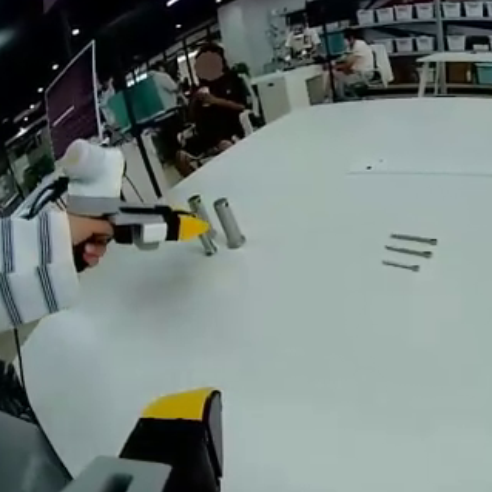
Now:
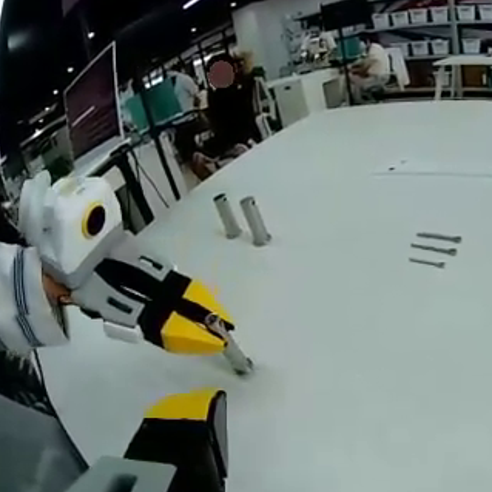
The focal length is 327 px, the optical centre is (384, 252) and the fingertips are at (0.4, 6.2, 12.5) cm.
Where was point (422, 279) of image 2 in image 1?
[399, 281]
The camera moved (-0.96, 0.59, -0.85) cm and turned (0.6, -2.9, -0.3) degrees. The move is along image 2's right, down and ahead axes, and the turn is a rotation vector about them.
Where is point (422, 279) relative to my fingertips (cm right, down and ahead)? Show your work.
In image 1: (399, 281)
Lens distortion: small
With the camera's turn undone = (399, 281) rotated by (-0.6, 2.9, 0.3) degrees = (415, 285)
Shift in x = 415 - 422 = -7 px, too small to triangulate
Depth by eye ≈ 31.7 cm
Right of the camera = (x - centre x) × depth / focal length = (422 - 384) × 31.7 / 327 = 3.7 cm
Down from the camera = (y - centre y) × depth / focal length = (279 - 252) × 31.7 / 327 = 2.6 cm
From the fingertips = (right, down, depth) - fingertips = (3.7, 2.6, 31.7) - (0.4, 6.2, 12.5) = (3.3, -3.6, 19.2) cm
Is that point where the fingertips would close? no
